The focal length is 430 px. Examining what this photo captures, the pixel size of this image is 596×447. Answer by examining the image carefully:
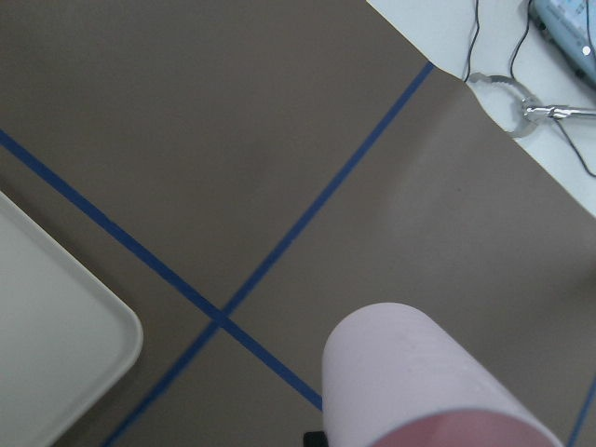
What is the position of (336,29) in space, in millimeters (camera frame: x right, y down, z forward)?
(45, -234, 516)

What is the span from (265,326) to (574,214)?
50.6 cm

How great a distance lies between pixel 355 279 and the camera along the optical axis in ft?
1.58

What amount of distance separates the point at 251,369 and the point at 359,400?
27.1cm

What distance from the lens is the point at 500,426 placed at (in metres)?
0.14

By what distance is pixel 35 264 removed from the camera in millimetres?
336

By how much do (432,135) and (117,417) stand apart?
477 mm

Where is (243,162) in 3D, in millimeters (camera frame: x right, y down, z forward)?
(-55, -64, 434)

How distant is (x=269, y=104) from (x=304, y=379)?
0.29 metres

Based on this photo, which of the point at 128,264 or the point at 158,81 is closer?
the point at 128,264

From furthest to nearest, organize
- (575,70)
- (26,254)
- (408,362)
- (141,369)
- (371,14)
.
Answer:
1. (575,70)
2. (371,14)
3. (141,369)
4. (26,254)
5. (408,362)

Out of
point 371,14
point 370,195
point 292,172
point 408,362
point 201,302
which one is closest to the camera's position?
point 408,362

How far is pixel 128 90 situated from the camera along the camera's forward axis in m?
0.39

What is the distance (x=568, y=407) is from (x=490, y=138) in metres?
0.39

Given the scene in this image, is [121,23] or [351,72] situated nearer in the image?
[121,23]

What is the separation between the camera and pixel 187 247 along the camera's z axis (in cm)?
39.6

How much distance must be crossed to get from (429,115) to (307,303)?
11.99 inches

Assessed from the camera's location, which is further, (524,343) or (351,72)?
(524,343)

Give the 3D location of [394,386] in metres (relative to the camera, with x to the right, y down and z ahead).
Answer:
(0.034, 0.058, 0.155)

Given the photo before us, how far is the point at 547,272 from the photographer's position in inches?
23.63

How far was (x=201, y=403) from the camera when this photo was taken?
38.4 cm

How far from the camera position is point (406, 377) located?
15.7cm

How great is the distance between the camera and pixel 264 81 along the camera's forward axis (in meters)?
0.46
